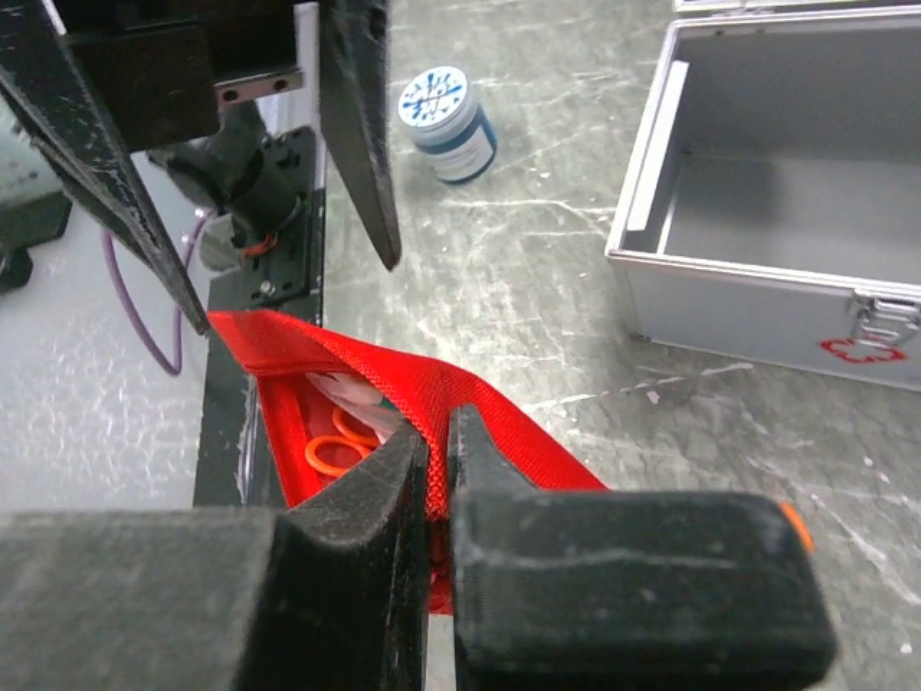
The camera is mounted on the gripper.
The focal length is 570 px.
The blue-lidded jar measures 60 millimetres across.
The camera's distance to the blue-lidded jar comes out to 435 millimetres.
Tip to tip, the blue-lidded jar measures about 91 millimetres.
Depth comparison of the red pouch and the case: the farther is the case.
